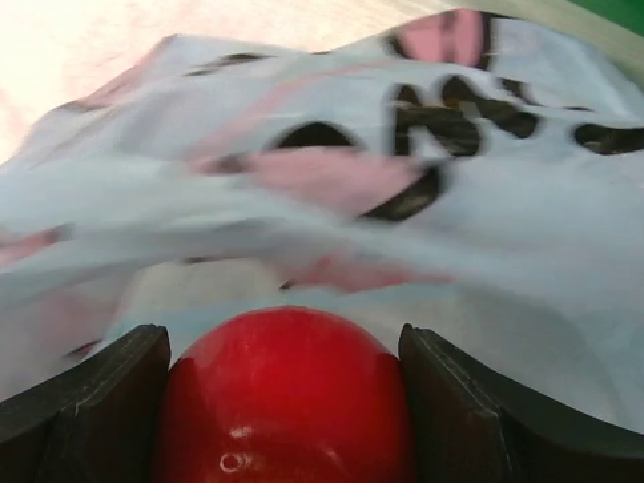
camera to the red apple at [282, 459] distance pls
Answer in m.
~0.098 m.

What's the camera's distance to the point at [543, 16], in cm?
~20.0 cm.

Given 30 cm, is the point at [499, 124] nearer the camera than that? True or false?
True.

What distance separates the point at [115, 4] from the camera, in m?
~0.245 m.

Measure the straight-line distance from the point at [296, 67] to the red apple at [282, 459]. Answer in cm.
~16.6 cm.

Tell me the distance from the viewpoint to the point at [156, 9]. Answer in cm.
~24.0 cm.

